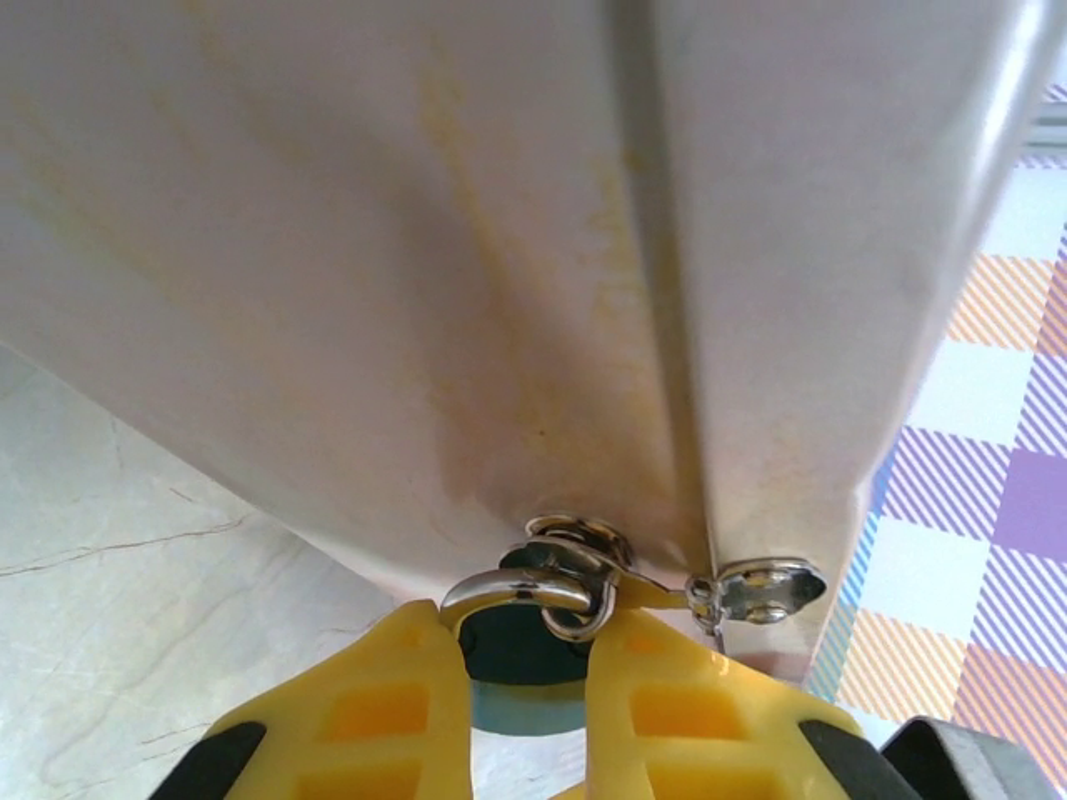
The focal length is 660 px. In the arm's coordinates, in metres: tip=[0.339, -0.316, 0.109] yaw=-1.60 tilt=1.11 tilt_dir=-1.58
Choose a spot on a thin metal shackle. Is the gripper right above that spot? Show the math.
Thin metal shackle: pixel (509, 587)
Going straight down, the gripper lands at: (131, 499)
Error right in the image ≈ -0.009 m (measured in the arm's xy plane; from this camera angle, the point appears right of the landing spot)
Error up in the image ≈ 0.019 m (measured in the arm's xy plane; from this camera angle, the point appears below the landing spot)
Image right, in the arm's axes = (cos(yaw), sin(yaw)) = (cos(-1.60), sin(-1.60)) = (-0.029, -1.000)
Image up, in the arm's axes = (-sin(yaw), cos(yaw)) = (1.000, -0.029)
Move = error right * image right + error up * image up = -0.009 * (-0.029, -1.000) + 0.019 * (1.000, -0.029) = (0.019, 0.008) m
Goal = tip + move = (0.339, -0.316) + (0.019, 0.008) = (0.358, -0.308) m
Length of the move = sqrt(0.019^2 + 0.008^2) = 0.021 m
Lined up (within 0.02 m)? 0.021 >= 0.02, so no
